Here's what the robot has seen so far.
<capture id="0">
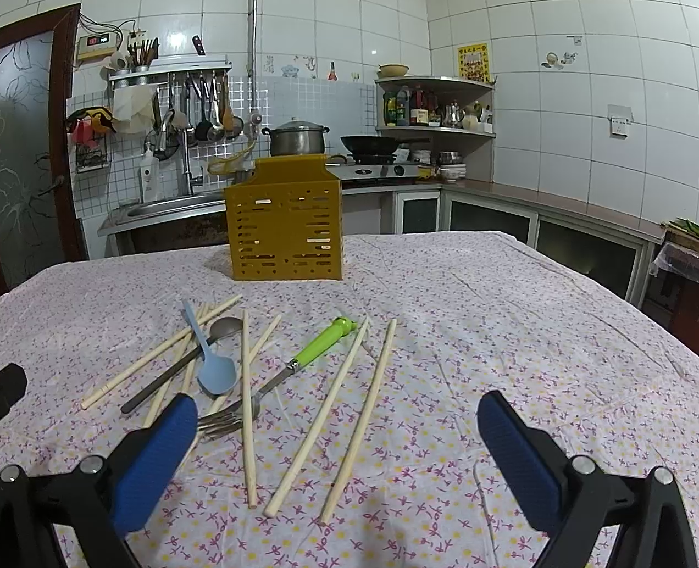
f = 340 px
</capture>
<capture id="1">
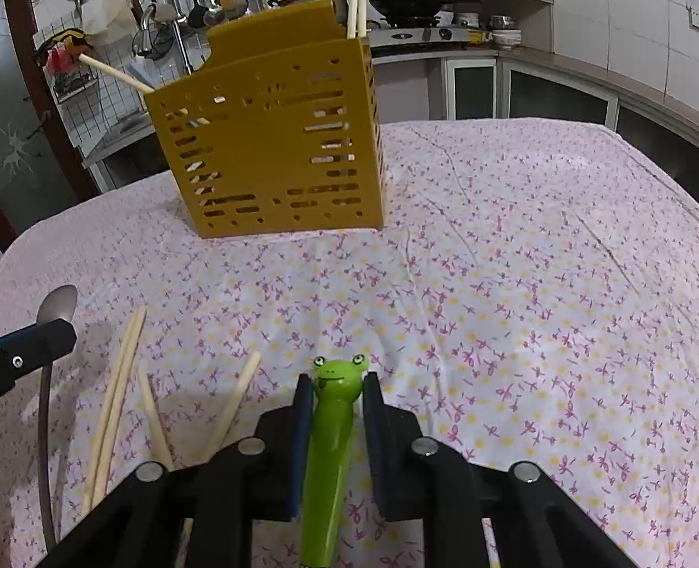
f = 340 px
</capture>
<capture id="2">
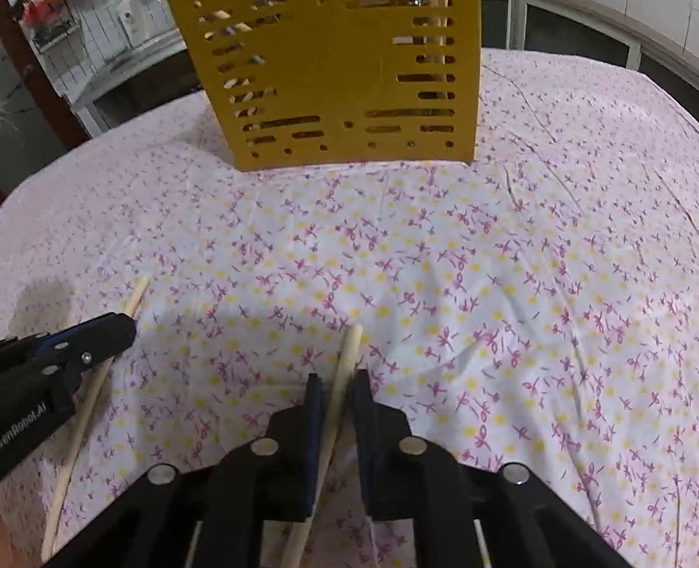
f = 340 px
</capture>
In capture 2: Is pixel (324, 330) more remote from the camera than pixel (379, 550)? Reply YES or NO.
YES
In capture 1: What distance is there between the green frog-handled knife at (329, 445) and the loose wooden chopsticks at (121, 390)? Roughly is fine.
They're about 139 mm apart.
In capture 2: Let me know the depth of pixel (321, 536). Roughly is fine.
I'd estimate 92 mm.
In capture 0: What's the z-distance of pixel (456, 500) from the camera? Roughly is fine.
147 mm from the camera.
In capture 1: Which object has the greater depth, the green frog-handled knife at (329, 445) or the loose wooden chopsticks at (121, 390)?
Looks like the loose wooden chopsticks.
